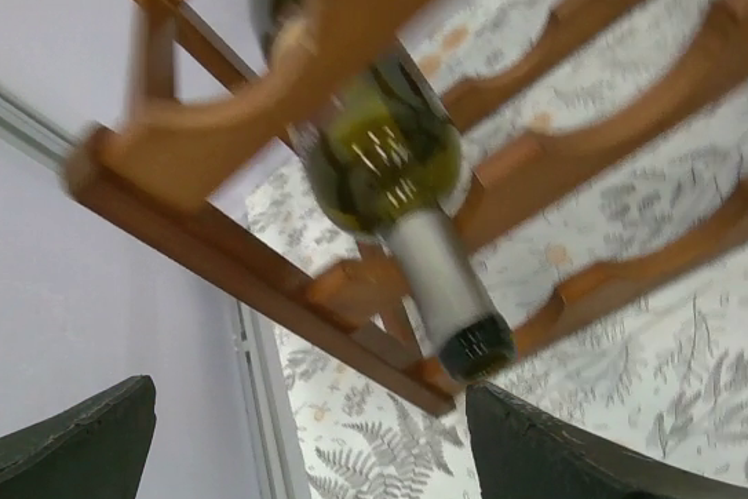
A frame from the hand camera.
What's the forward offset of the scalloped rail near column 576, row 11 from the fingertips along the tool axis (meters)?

Approximately 0.333 meters

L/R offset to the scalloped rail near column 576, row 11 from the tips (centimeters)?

18.7 centimeters to the right

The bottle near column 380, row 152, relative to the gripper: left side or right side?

Right

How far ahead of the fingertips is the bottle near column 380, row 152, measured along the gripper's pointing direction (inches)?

Approximately 4.9 inches

